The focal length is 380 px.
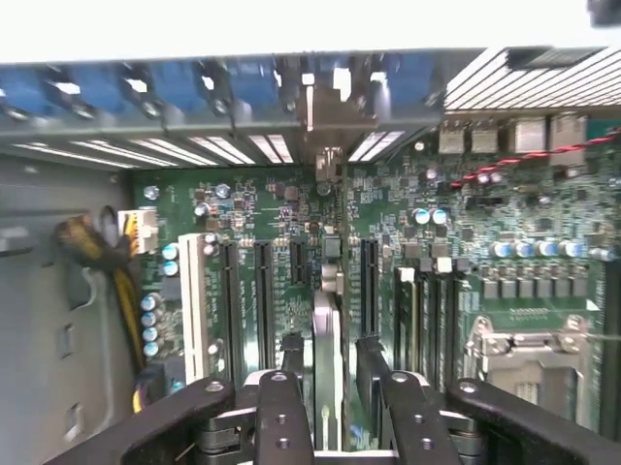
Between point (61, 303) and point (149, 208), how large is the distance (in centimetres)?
7.2

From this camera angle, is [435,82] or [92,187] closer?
[435,82]

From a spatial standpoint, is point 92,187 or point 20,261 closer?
point 20,261

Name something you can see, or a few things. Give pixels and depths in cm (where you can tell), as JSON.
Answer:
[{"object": "motherboard", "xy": [273, 223], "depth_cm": 22.2}, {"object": "gpu", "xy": [329, 321]}]

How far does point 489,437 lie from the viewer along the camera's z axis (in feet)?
0.305

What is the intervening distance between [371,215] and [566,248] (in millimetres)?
115

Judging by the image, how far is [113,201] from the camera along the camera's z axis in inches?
8.22

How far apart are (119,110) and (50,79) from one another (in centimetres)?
1.7

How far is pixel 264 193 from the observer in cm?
22.0

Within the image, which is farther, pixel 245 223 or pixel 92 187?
pixel 245 223

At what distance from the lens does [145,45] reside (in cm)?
7.1

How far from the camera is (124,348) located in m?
0.218

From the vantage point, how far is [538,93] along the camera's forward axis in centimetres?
15.2

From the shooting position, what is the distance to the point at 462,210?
0.721 feet

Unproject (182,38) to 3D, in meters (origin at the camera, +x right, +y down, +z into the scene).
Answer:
(-0.024, -0.037, 0.071)

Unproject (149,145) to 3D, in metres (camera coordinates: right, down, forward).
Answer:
(-0.058, -0.033, 0.138)

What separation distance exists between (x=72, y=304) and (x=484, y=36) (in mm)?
188

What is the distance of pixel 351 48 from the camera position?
0.234 ft
